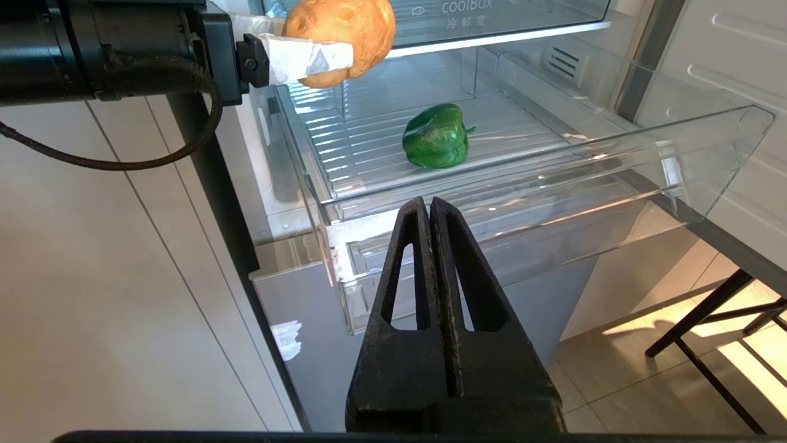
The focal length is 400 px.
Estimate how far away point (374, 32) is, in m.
0.287
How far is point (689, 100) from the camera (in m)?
0.479
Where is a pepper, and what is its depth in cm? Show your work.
Position in the image: (435, 143)
Edges: (428, 167), (447, 103)
Size in pixels = √((447 - 428)² + (167 - 103)²) = 67 px
Actual size ≈ 8.5 cm
Depth = focal length × actual size / size in pixels = 400 × 8.5 / 67 = 50.7 cm
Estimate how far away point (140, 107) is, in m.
0.413
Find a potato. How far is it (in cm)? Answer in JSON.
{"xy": [356, 22], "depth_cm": 27.7}
